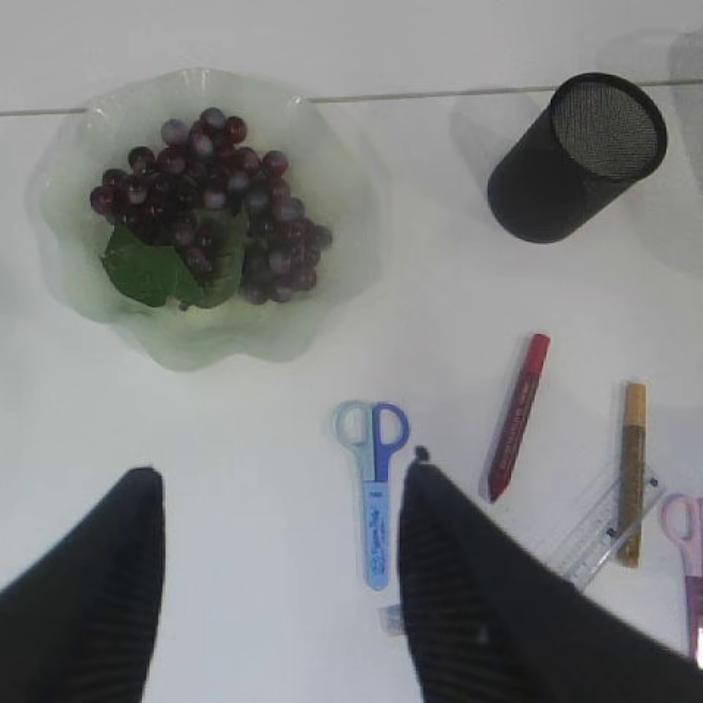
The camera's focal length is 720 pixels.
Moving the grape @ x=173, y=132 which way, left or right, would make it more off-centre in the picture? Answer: Left.
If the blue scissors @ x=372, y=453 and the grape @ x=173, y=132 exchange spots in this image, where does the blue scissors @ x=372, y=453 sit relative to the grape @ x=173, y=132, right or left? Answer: Left.
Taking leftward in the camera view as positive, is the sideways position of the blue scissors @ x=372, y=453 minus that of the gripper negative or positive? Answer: Negative.
